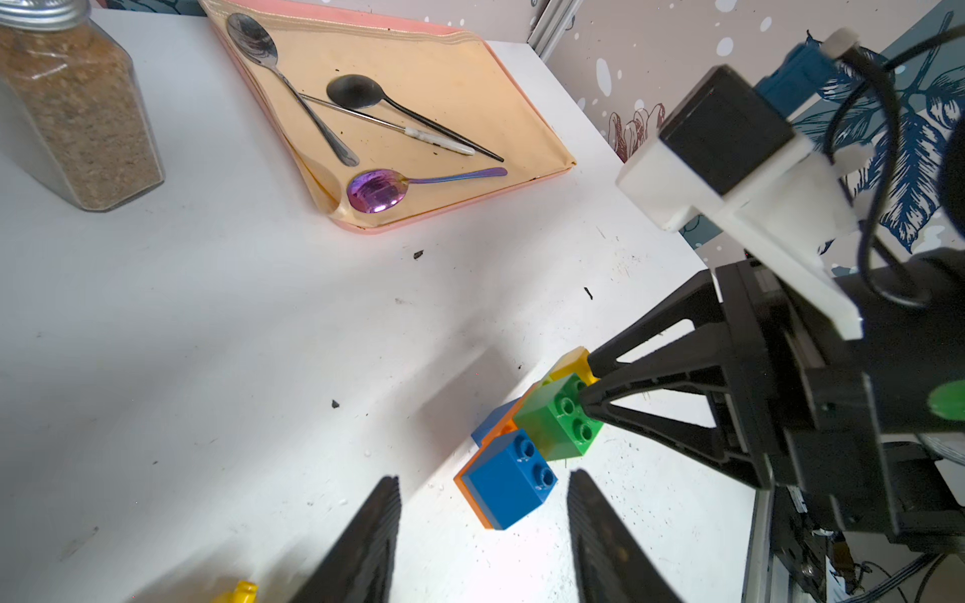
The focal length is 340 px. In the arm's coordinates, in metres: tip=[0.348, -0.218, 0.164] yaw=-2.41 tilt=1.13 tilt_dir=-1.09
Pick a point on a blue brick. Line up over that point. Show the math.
Blue brick: pixel (506, 480)
Where the gripper would land: (365, 514)
Offset right in the image ≈ 0.051 m
Offset up in the image ≈ 0.012 m
Image right, in the arm's axes = (cos(yaw), sin(yaw)) = (cos(-2.41), sin(-2.41)) = (-0.744, -0.668)
Image up, in the arm's axes = (-sin(yaw), cos(yaw)) = (0.668, -0.744)
Move = offset right · image right + offset up · image up = 0.051 · (-0.744, -0.668) + 0.012 · (0.668, -0.744) = (-0.030, -0.043) m
New position = tip + move = (0.348, -0.218) + (-0.030, -0.043) = (0.318, -0.261) m
Distance to move = √((-0.030)² + (-0.043)²) = 0.052 m
Lined up before the move (within 0.02 m)? 0.052 ≥ 0.02, so no
